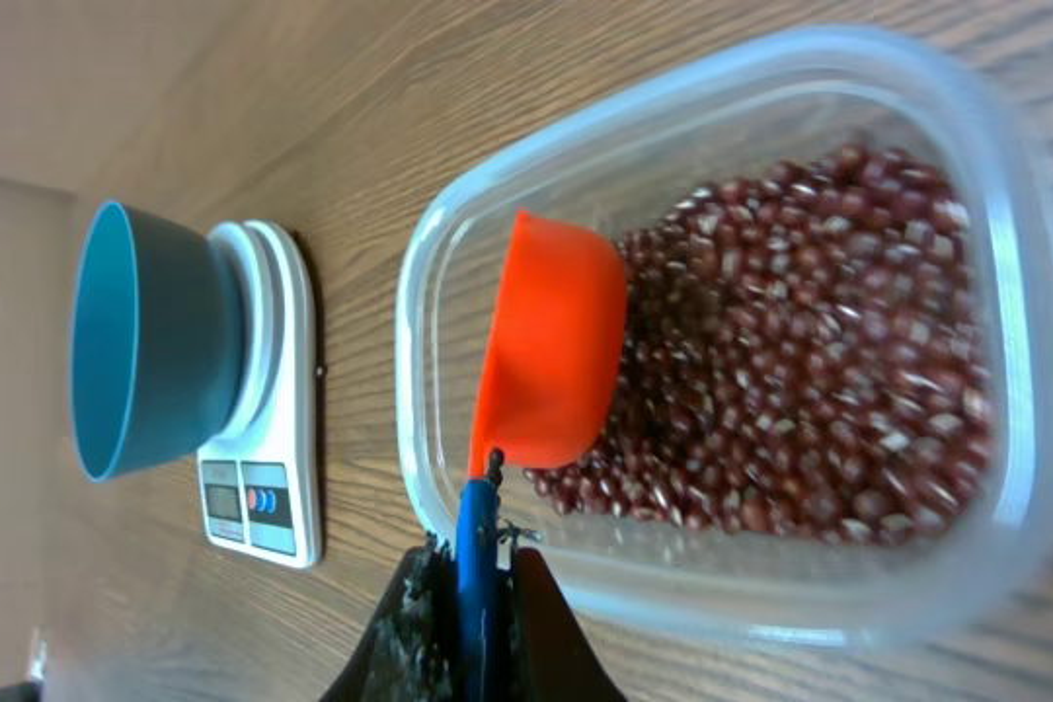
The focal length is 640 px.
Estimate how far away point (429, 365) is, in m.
0.201
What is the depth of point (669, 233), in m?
0.181
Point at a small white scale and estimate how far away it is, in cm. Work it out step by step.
Pixel: (258, 459)
Opposite edges: (251, 221), (261, 556)
Span in pixels = √((261 − 251)² + (556 − 221)²) = 335 px
Physical span ≈ 21.3 cm
Depth = focal length × physical span / span in pixels = 640 × 21.3 / 335 = 40.7 cm
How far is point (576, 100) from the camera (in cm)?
25.2
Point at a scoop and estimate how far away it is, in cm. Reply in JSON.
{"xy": [558, 324], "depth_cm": 14.6}
